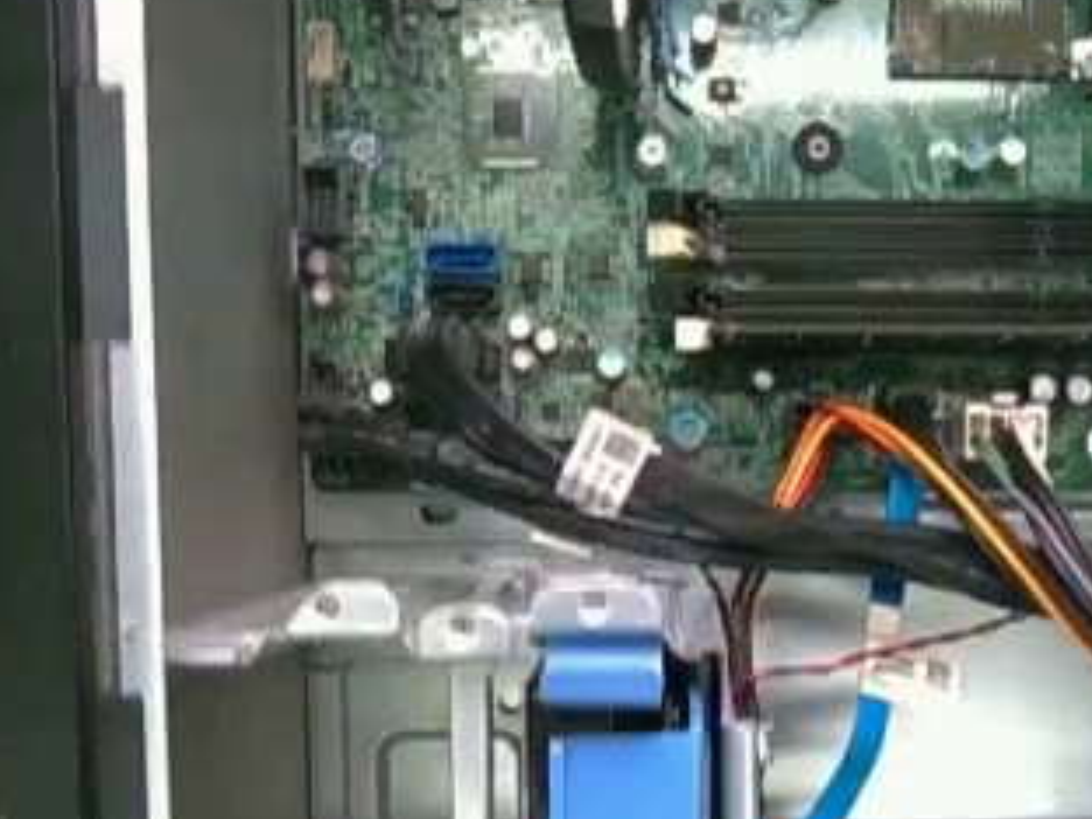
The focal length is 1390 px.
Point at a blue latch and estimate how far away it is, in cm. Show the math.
Location: (631, 757)
Endpoints: (547, 780), (708, 780)
Apparent span = 708 - 547 = 161 px
True span ≈ 2.2 cm
Depth = focal length × true span / apparent span = 1390 × 2.2 / 161 = 19.0 cm
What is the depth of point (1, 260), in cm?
16.8
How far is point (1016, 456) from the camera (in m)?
0.296
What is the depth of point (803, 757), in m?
0.353
